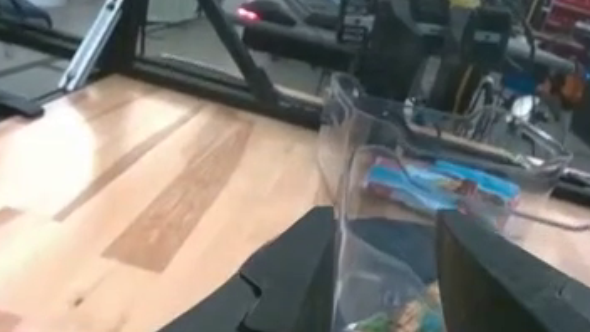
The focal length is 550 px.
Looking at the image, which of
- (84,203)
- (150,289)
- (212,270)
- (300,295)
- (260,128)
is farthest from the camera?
(260,128)

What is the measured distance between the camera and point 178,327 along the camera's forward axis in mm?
64

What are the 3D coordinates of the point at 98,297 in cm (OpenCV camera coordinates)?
(-12.6, 8.4, 36.4)

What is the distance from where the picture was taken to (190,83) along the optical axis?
0.784 meters

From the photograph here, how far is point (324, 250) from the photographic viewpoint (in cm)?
8.5

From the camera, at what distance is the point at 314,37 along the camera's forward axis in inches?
42.88

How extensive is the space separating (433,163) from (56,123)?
15.82 inches

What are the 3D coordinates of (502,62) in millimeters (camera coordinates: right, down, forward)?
(231, -115, 585)

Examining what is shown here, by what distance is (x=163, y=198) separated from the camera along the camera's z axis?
50.1 cm

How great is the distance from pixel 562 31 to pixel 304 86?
179.19 inches

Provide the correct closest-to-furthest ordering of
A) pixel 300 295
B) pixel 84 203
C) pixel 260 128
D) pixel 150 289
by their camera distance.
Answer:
pixel 300 295, pixel 150 289, pixel 84 203, pixel 260 128

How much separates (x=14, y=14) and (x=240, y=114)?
1.274ft

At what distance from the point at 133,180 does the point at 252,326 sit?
476 mm

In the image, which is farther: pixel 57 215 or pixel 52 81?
pixel 52 81

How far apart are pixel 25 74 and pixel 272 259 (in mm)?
706

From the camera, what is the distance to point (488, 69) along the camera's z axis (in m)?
0.588

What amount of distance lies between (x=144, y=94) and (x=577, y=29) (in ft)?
15.809

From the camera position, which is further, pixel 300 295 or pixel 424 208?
pixel 424 208

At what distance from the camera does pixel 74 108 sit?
2.096 feet

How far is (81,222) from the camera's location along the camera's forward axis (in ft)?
1.430

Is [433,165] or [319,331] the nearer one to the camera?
[319,331]

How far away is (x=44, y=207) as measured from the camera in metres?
0.443

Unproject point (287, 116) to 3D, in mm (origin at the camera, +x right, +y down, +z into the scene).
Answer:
(-9, -71, 775)
